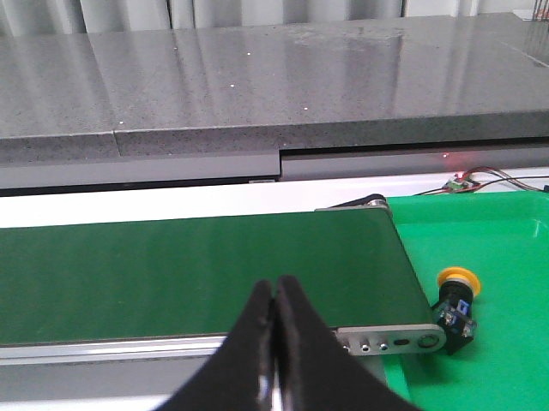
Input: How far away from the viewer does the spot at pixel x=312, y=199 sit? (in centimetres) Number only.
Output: 57.8
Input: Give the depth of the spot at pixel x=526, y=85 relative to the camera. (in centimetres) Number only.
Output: 63.3
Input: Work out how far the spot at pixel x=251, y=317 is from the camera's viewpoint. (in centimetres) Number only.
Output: 9.0
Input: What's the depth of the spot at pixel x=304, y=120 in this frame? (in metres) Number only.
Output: 0.567
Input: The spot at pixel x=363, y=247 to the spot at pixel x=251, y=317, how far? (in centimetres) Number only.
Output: 31.7
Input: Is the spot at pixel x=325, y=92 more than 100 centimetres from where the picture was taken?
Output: nope
